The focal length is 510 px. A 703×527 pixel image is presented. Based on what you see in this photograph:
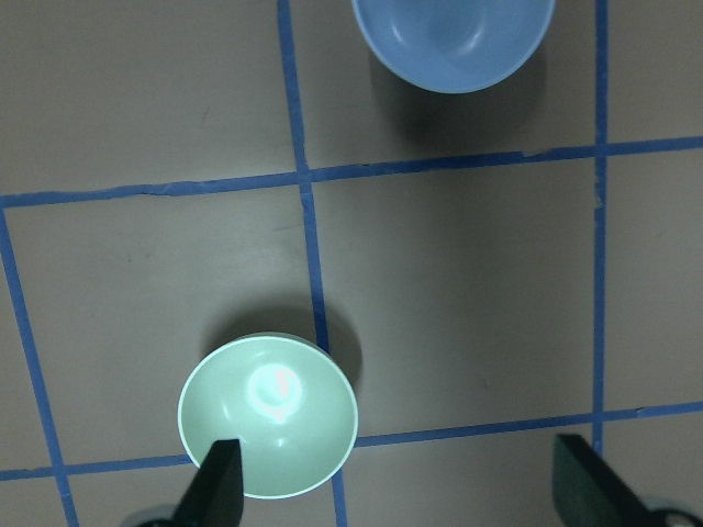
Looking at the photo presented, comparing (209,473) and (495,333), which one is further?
(495,333)

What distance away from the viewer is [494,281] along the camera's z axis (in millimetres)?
431

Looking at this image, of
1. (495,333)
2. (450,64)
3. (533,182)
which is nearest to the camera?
(450,64)

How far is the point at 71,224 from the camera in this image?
0.40 m

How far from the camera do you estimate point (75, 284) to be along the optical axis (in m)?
0.41

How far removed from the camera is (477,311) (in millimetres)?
436

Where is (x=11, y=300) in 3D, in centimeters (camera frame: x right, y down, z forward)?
(-27.8, 2.8, 41.2)

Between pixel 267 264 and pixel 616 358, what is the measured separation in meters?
0.32

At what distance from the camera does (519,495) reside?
478 millimetres

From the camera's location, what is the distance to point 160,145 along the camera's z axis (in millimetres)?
392

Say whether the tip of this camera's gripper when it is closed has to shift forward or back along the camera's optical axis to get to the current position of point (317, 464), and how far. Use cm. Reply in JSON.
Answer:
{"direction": "forward", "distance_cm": 25.0}

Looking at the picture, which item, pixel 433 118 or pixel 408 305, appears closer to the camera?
pixel 433 118

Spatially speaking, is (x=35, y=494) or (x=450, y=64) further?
(x=35, y=494)

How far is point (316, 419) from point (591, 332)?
25.0cm

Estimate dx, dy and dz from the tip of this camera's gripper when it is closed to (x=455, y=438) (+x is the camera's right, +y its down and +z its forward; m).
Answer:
(0.079, 0.100, 0.302)

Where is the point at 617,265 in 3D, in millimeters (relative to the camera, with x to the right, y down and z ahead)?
(224, 0, 434)

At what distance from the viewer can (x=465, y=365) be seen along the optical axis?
0.45 m

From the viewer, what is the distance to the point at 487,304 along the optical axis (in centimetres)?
43.5

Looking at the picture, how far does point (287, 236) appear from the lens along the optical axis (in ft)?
1.35

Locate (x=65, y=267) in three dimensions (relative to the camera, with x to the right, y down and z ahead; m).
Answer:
(-0.232, 0.001, 0.408)

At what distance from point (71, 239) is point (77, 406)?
14.5 centimetres

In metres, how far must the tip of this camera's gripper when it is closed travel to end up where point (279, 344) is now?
0.27

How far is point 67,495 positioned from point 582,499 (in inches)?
18.78

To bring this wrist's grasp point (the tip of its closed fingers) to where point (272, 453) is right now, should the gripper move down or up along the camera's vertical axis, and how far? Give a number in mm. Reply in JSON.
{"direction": "down", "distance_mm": 100}

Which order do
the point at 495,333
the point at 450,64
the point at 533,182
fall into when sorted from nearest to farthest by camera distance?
the point at 450,64, the point at 533,182, the point at 495,333

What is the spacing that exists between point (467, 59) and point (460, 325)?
21.3 cm

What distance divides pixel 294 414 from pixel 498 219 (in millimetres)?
237
